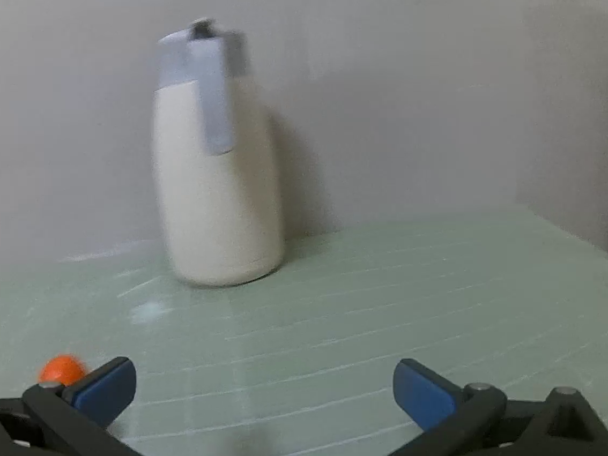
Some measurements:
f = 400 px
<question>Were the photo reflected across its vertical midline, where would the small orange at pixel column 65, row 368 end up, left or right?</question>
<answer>right</answer>
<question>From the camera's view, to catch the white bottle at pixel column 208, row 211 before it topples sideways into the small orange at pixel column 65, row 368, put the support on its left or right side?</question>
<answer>left</answer>
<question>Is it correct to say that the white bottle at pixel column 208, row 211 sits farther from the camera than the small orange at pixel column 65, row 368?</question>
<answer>yes</answer>
